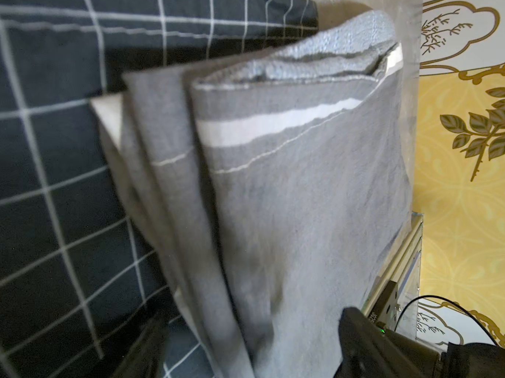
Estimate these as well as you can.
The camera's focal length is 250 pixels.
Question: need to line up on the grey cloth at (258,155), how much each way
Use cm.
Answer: 0.3 cm to the right and 5.8 cm up

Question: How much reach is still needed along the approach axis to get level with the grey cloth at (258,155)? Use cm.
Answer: 1.4 cm

